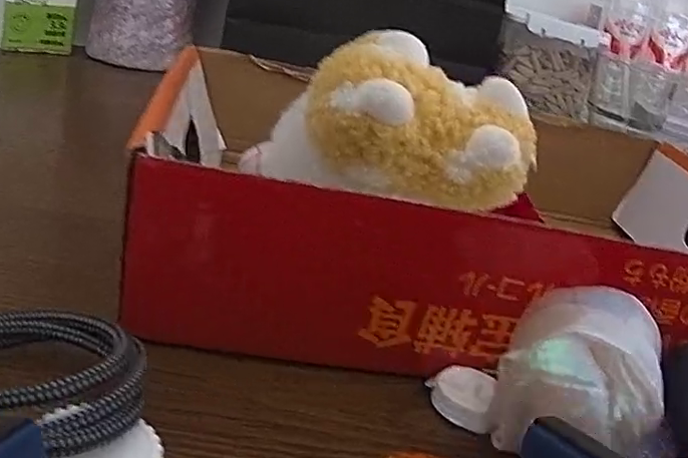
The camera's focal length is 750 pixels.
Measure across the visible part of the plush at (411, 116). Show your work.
Real span ≈ 10.4 cm
Edge pixels: (298, 97), (535, 138)
Apparent span = √((535 − 298)² + (138 − 97)²) = 241 px
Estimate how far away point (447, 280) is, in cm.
25.8
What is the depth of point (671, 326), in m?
0.27
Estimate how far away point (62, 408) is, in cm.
19.0
